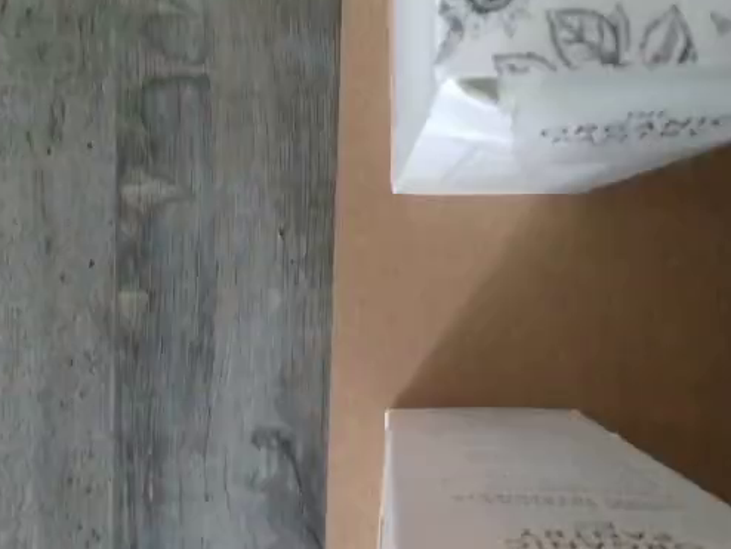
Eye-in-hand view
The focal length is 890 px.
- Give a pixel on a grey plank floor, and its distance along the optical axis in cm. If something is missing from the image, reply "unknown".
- column 104, row 265, 37.2 cm
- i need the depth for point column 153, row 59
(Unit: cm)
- 37.2 cm
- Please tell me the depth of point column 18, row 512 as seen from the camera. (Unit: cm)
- 37.1 cm
